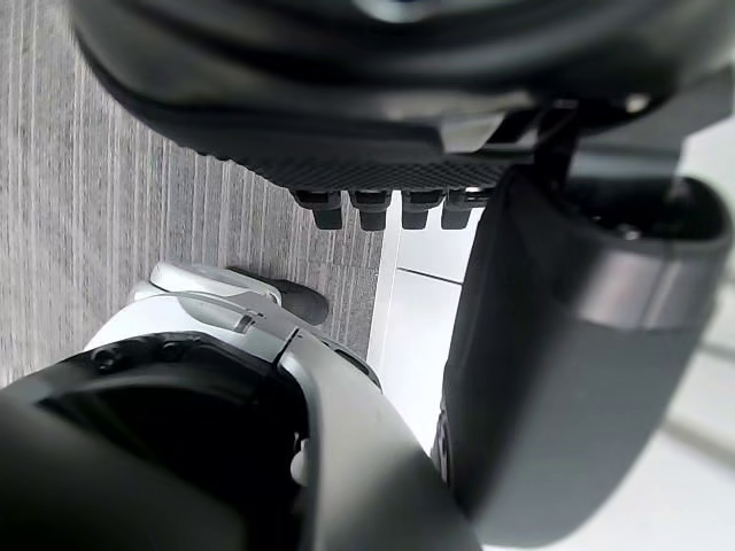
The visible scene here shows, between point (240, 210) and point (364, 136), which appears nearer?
point (364, 136)

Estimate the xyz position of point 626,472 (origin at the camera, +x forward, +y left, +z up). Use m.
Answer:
(0.057, -0.040, -0.030)

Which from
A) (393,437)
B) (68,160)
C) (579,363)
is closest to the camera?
(579,363)

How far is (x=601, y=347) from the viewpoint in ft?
0.149

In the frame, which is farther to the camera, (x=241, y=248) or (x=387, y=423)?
(x=241, y=248)

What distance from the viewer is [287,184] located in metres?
0.083

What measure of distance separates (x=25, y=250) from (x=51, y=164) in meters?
0.134

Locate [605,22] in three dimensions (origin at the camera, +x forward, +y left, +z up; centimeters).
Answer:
(4.0, -2.6, 3.2)

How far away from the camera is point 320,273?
66.1cm

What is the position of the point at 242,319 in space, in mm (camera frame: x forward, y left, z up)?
(99, 41, -8)

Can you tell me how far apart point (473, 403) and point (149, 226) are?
24.78 inches

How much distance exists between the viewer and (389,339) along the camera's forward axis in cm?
64.0

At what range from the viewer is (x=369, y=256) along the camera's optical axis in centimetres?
68.5

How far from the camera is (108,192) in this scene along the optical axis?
512 mm

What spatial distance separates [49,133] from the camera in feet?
1.545

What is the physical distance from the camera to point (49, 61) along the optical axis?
453 mm

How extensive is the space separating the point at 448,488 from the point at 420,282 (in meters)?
0.486

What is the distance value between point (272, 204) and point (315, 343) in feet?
1.868

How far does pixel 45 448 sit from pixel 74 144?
2.085 ft

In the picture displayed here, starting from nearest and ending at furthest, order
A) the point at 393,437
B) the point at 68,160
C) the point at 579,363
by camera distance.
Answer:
the point at 579,363 < the point at 393,437 < the point at 68,160

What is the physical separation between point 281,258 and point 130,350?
1.865 feet

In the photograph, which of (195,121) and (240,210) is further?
(240,210)

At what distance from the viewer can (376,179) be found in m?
0.074
